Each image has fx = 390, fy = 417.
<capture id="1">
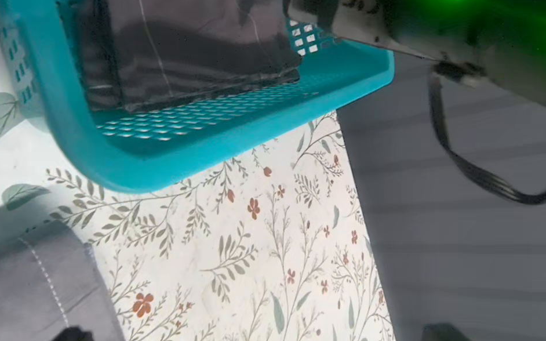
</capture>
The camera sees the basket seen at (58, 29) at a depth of 12 cm.
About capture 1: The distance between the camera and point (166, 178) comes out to 15 cm.
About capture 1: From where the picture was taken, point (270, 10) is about 31 cm away.
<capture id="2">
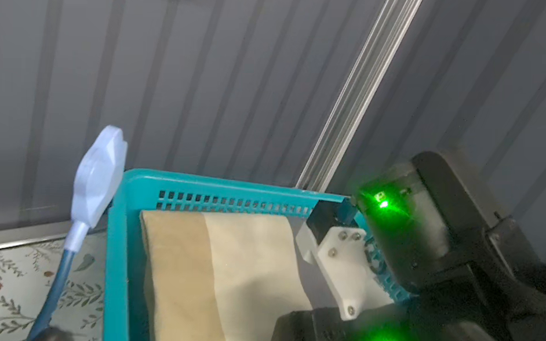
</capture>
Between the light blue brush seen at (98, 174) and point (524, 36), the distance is 54 cm.
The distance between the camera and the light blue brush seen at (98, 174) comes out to 21 cm.
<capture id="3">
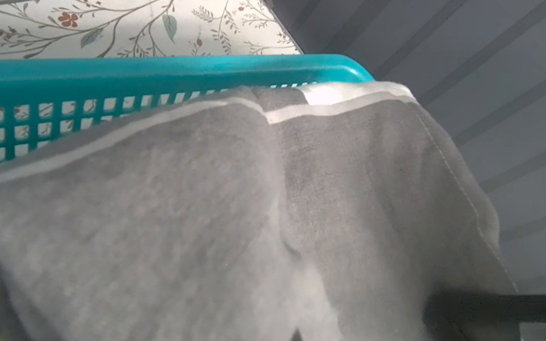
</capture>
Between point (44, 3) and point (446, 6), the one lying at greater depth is point (446, 6).
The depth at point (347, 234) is 17 cm.
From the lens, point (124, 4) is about 35 cm away.
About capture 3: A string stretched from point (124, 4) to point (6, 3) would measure 10 cm.
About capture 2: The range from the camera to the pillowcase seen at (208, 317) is 35 cm.
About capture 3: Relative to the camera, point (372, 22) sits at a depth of 45 cm.
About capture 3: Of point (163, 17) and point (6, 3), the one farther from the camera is point (163, 17).
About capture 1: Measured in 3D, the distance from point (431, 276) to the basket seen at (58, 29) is 56 cm.
